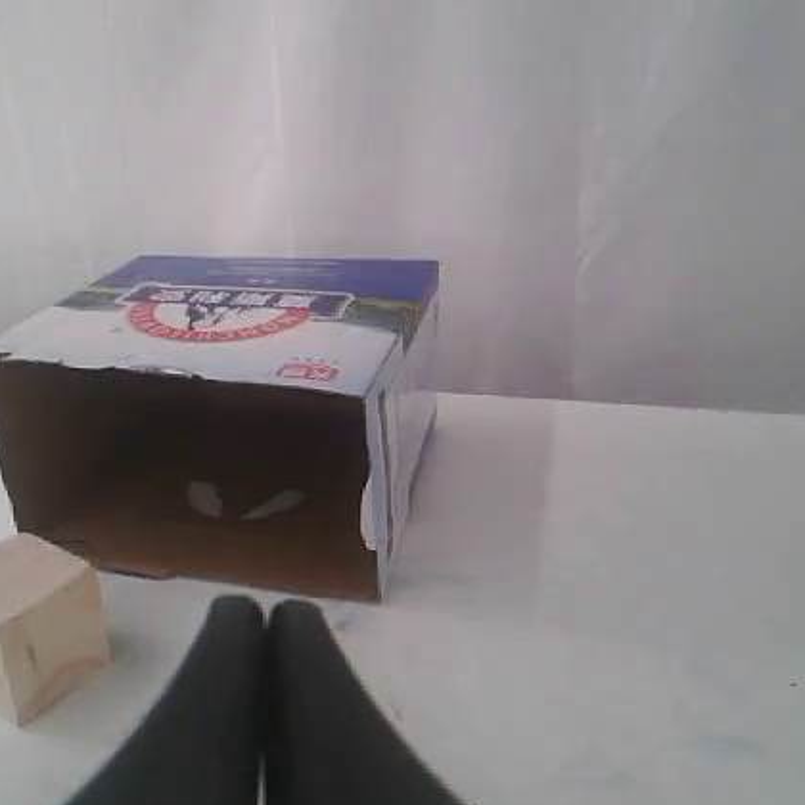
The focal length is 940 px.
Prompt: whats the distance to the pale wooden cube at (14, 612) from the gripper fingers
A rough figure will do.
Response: ~0.36 m.

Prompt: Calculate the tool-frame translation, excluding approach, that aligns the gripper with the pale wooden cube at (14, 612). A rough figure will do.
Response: 0.12 m to the left, then 0.17 m down.

